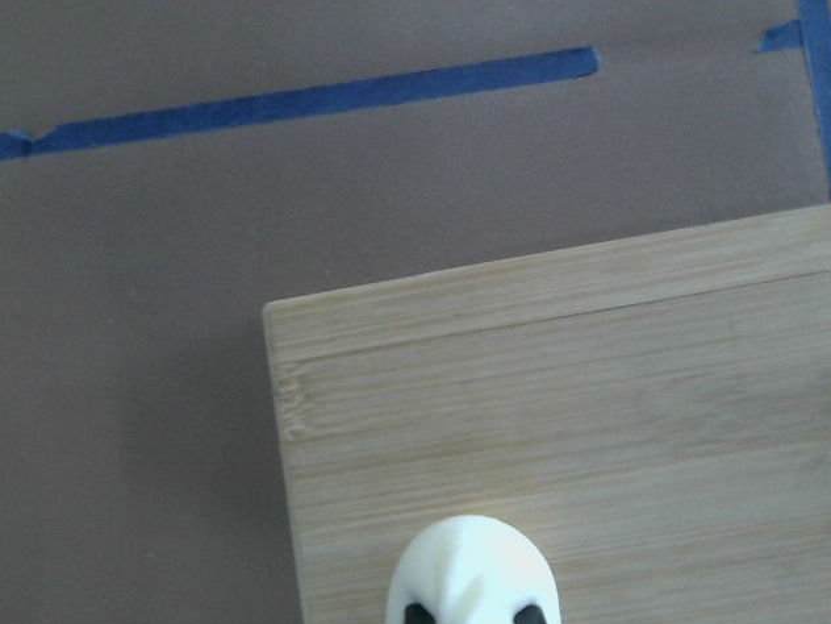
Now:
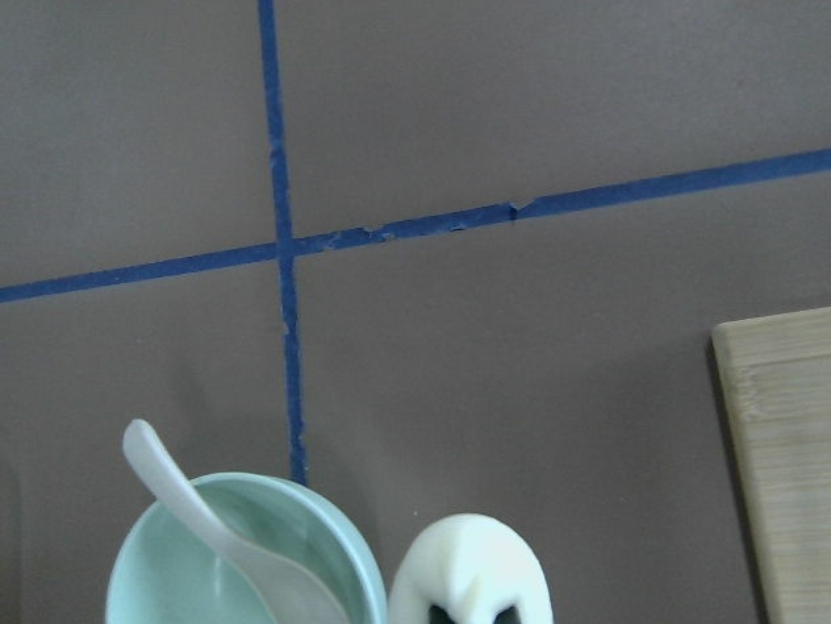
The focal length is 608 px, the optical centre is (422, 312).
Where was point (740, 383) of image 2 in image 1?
[284, 387]
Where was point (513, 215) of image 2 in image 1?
[26, 149]
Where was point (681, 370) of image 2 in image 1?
[236, 369]
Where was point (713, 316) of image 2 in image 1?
[279, 293]
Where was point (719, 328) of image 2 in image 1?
[267, 309]
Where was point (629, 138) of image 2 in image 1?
[185, 46]
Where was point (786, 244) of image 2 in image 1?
[374, 196]
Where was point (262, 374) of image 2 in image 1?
out of view
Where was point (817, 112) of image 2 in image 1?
[417, 23]
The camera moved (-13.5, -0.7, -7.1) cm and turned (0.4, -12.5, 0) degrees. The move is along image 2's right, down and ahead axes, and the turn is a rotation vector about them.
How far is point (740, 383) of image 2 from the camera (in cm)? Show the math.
In image 1: (284, 387)
Lens distortion: small
Without the rotation = (284, 387) rotated by (-0.4, 12.5, 0) degrees = (419, 389)
Shift in x = 419 - 740 = -321 px
Pixels from centre = 419 - 422 = -3 px
Depth = (focal length * move right - pixels from centre * move ahead) / shift = (608 * (-13.5) - (-3) * (-7.1)) / (-321) = (-8208 - 21.3) / (-321) = -8229.3 / (-321) = 25.6 cm
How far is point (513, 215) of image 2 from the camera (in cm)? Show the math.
In image 1: (26, 149)
Lens distortion: small
Without the rotation = (26, 149) rotated by (-0.4, 12.5, 0) degrees = (194, 170)
Shift in x = 194 - 513 = -319 px
Pixels from centre = 194 - 422 = -228 px
Depth = (focal length * move right - pixels from centre * move ahead) / shift = (608 * (-13.5) - (-228) * (-7.1)) / (-319) = (-8208 - 1618.8) / (-319) = -9826.8 / (-319) = 30.8 cm
